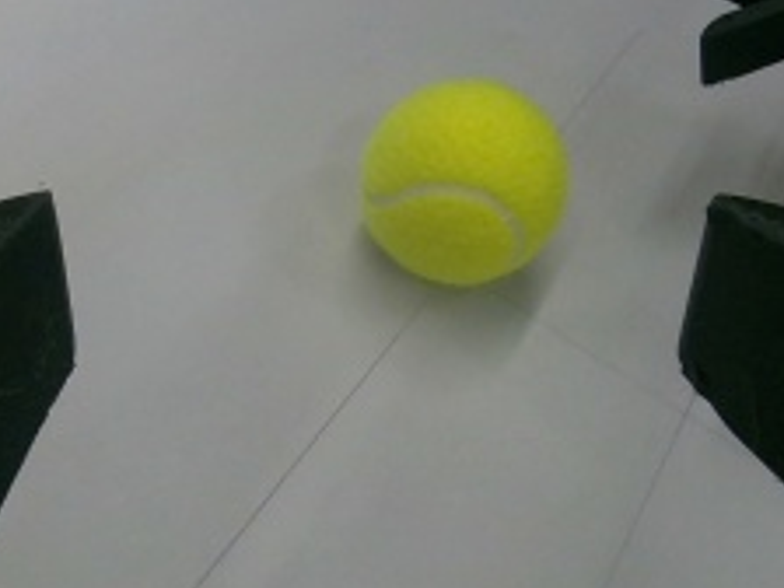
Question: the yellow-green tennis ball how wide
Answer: approx. 2.5 inches

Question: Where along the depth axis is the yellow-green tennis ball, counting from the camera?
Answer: approx. 8.7 inches

